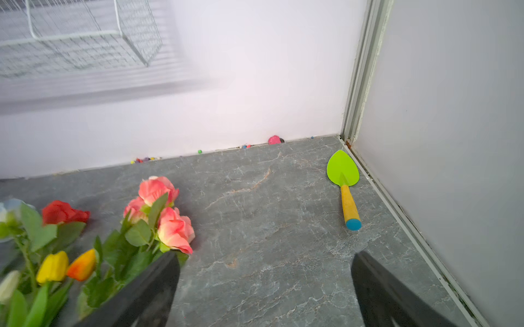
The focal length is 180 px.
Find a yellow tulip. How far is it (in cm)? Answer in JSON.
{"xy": [53, 268], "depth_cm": 29.4}
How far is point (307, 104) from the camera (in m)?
0.501
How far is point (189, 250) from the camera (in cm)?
30.9
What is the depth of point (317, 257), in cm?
30.9
